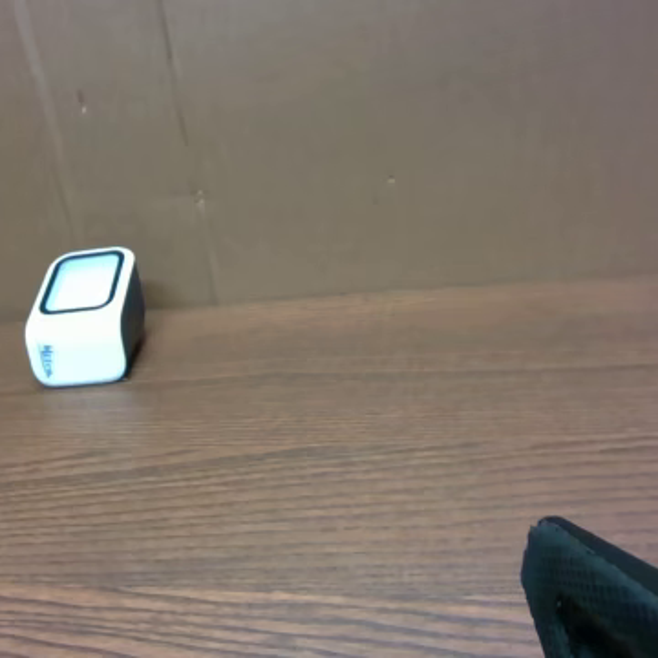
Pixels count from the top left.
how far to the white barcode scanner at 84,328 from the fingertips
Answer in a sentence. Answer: I'd put it at 436 mm.
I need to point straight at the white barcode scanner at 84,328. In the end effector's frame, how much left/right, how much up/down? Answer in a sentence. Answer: It's 139 mm to the left and 140 mm down.
